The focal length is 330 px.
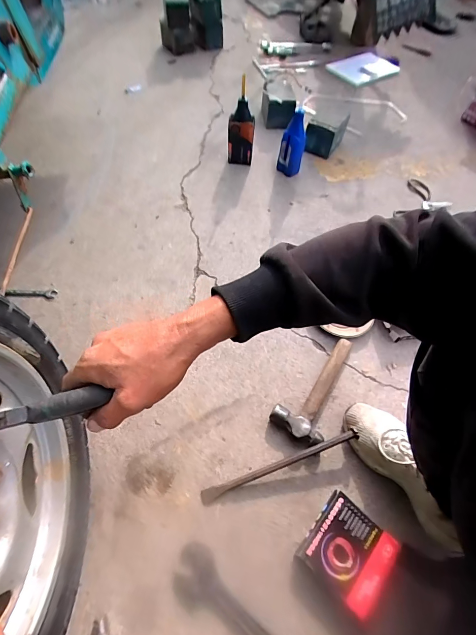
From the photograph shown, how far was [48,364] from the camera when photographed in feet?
1.367

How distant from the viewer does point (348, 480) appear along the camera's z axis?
0.605 meters

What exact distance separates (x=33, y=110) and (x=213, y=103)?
0.647 meters

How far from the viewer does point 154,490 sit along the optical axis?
58.1 cm

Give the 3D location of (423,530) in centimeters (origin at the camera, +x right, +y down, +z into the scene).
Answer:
(30.8, 35.2, 54.2)

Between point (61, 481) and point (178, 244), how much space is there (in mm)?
609

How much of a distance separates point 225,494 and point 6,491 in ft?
1.143

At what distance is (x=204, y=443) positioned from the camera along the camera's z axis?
0.630 metres

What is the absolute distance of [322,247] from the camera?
0.997 feet

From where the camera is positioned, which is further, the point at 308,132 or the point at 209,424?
the point at 308,132

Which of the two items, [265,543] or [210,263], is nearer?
[265,543]

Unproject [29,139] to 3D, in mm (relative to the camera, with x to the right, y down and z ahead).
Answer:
(-649, -554, 1018)

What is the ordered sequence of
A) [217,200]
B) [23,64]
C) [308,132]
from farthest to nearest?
1. [308,132]
2. [217,200]
3. [23,64]

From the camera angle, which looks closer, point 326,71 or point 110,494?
point 110,494

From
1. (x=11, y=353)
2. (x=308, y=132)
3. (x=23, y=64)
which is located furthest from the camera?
(x=308, y=132)

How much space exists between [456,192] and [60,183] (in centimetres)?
127.7

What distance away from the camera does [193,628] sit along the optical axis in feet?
1.591

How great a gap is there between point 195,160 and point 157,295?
60.7 cm

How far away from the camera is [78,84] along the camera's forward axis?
1207 millimetres

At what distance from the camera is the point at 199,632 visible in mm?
483

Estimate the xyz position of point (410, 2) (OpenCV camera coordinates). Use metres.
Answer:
(0.761, -1.387, 1.439)

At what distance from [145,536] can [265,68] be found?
178.5cm

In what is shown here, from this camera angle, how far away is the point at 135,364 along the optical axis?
0.880 ft
